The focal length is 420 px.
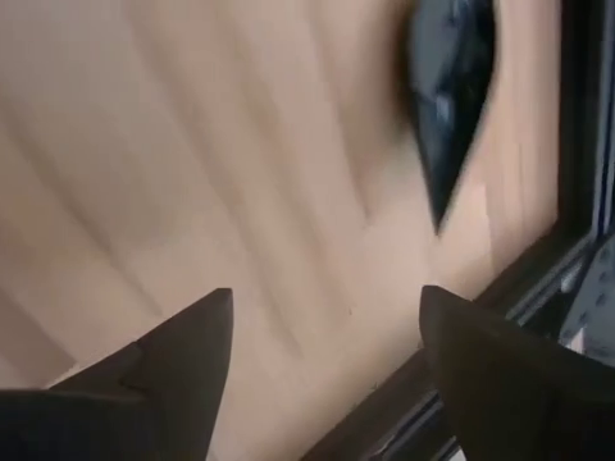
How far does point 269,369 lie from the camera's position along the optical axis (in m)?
0.163

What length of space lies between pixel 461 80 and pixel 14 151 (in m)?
0.145

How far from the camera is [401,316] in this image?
200mm

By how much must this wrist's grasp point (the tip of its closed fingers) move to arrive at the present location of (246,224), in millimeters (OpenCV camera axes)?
(-26, -21, 27)

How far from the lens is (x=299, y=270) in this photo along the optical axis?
156 mm

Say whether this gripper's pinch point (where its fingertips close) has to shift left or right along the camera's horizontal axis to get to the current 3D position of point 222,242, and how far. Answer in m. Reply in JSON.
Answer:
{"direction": "left", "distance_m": 0.034}

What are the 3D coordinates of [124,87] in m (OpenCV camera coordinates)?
(-0.047, -0.037, 0.105)

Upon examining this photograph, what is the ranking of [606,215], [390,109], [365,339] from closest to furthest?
1. [390,109]
2. [365,339]
3. [606,215]

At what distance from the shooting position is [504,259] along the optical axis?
9.40 inches

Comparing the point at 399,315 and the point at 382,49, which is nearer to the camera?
the point at 382,49

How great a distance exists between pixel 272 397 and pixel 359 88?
12.4 centimetres

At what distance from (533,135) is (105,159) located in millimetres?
205

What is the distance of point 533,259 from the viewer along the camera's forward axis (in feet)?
0.819

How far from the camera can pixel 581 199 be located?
246 millimetres

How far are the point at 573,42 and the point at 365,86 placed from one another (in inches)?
4.97

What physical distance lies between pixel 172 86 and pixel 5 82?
0.125 ft

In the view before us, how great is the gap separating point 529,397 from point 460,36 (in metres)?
0.131

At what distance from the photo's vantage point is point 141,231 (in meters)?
0.118

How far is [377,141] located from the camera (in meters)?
0.158

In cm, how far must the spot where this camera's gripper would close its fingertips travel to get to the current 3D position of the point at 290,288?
4.8

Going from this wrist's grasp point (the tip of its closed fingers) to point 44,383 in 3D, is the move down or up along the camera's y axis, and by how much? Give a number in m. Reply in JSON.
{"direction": "down", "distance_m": 0.025}

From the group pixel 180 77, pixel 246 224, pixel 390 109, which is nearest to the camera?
pixel 180 77

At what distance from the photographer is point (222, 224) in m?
0.132

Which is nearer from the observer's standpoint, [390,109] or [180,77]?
[180,77]

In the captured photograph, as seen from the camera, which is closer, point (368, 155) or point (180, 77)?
point (180, 77)

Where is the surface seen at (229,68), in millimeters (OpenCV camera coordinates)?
(-22, -47, 119)

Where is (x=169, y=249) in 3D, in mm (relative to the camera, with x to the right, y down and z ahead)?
(-42, 6, 125)
